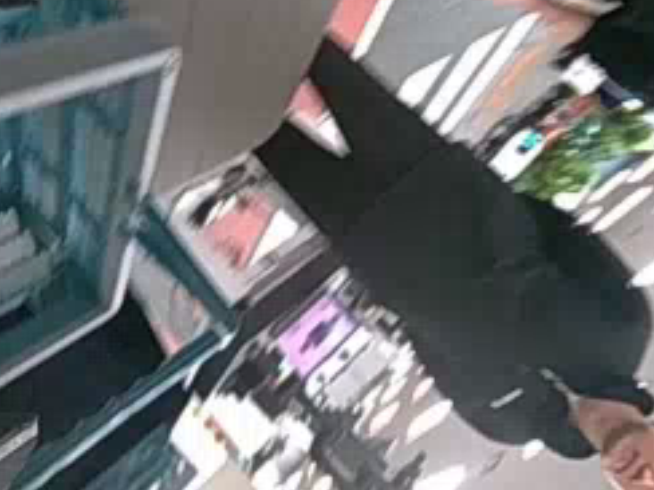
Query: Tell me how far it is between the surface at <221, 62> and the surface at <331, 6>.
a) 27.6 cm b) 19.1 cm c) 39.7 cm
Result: b) 19.1 cm
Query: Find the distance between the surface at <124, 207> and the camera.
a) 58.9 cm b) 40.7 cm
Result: b) 40.7 cm
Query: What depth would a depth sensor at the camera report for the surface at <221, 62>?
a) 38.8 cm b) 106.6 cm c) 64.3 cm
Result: c) 64.3 cm
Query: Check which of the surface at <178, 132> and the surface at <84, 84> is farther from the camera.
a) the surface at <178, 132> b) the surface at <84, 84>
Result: a) the surface at <178, 132>
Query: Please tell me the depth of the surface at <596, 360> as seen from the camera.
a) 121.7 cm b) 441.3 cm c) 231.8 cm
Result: a) 121.7 cm
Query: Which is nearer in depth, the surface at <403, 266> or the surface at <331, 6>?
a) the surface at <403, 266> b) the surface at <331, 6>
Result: b) the surface at <331, 6>
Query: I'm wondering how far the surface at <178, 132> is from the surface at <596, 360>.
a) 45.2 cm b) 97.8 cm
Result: b) 97.8 cm
